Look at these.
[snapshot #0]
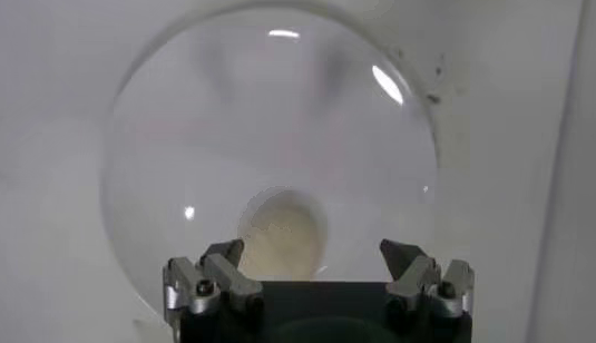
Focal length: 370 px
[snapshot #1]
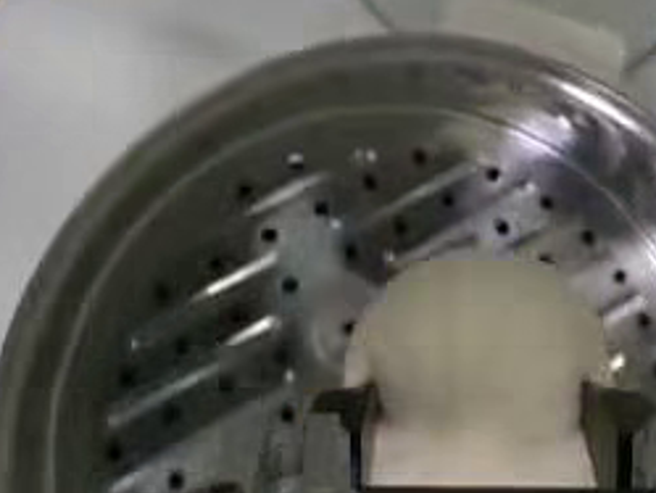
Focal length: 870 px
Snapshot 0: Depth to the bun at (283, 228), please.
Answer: I'd estimate 36.0 centimetres.
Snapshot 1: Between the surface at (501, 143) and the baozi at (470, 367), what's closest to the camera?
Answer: The baozi at (470, 367) is closer to the camera.
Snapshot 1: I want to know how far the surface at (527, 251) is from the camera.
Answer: The surface at (527, 251) sits about 37.5 centimetres away.
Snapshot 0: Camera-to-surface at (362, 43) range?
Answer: I'd say 32.8 centimetres.
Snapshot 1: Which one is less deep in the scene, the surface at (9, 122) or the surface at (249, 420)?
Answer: Looks like the surface at (249, 420).
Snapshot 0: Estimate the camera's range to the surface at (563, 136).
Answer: I'd say 39.3 centimetres.
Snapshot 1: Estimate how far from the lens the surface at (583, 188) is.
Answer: 37.1 centimetres, roughly.
